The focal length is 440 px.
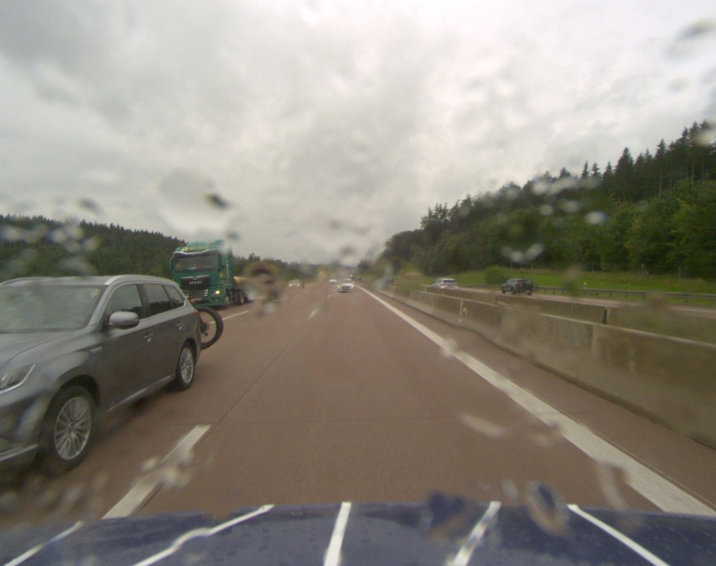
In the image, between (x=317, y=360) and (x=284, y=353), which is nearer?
(x=317, y=360)

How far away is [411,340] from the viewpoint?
1101 centimetres

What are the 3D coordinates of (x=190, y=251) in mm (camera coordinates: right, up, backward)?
(-8818, 1628, -22886)

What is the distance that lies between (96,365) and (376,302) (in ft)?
74.8

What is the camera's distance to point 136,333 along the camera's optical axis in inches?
176

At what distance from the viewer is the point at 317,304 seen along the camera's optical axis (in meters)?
26.5

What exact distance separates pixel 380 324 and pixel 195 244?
1387 cm

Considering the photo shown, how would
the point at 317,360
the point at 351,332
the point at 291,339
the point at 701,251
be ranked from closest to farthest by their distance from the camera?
1. the point at 317,360
2. the point at 291,339
3. the point at 351,332
4. the point at 701,251

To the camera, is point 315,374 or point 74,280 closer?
point 315,374

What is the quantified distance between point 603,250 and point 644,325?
2254 inches

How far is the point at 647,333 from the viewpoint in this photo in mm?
8206

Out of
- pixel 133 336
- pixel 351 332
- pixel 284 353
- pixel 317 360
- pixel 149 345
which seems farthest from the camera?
pixel 351 332

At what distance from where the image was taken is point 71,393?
3.63 metres

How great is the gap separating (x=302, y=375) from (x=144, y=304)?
3089 mm

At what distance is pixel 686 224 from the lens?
46.9 meters

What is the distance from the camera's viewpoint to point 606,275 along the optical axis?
51.9 m

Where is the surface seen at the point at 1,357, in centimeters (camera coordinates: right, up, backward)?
(-284, -59, -343)

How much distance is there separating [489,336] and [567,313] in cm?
279

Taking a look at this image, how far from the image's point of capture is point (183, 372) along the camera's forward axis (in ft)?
20.4

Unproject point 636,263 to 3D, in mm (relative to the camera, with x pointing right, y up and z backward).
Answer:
(33348, 2374, -54085)

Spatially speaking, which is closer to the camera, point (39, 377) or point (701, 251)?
point (39, 377)

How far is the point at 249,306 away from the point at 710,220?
42.6m

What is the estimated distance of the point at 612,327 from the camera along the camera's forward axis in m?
9.24
